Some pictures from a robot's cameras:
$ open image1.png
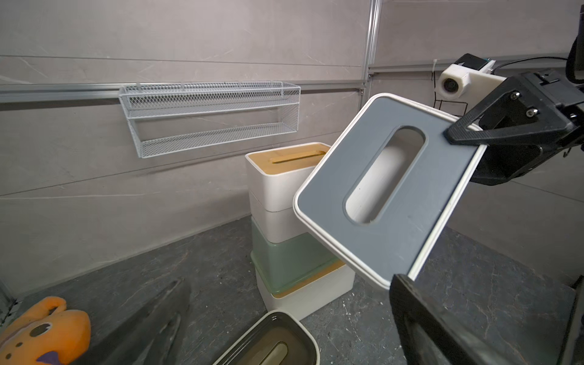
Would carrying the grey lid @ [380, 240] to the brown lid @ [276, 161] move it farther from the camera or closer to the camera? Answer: Farther
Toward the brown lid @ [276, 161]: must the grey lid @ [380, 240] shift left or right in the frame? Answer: Left
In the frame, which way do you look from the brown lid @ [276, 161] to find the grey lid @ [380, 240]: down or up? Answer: Down
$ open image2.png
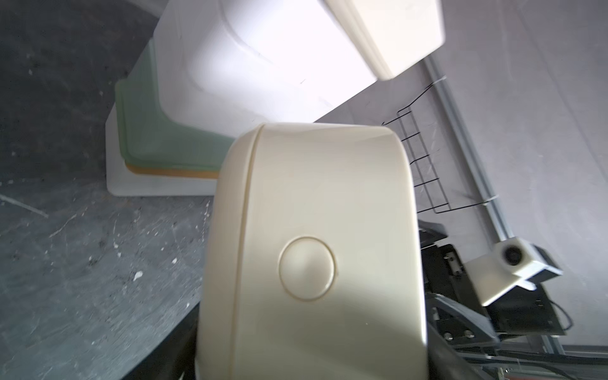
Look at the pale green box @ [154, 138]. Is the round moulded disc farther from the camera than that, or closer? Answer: Closer
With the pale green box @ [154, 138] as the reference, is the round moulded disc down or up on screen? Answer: Down
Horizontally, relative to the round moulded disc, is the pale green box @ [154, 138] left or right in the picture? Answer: Left
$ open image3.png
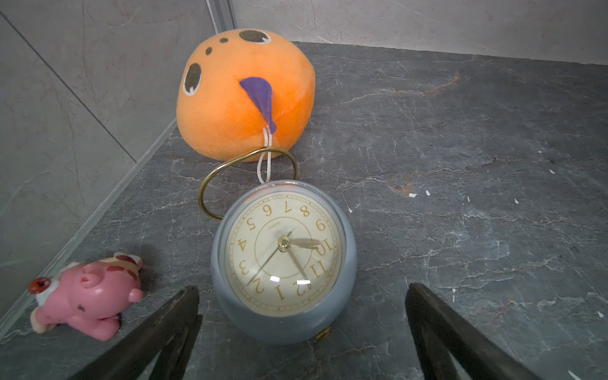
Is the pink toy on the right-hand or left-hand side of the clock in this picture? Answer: Left
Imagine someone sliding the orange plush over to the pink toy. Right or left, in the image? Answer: Left
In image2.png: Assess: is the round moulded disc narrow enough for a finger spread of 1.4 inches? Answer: Yes
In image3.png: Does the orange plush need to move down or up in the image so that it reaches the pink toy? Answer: Down
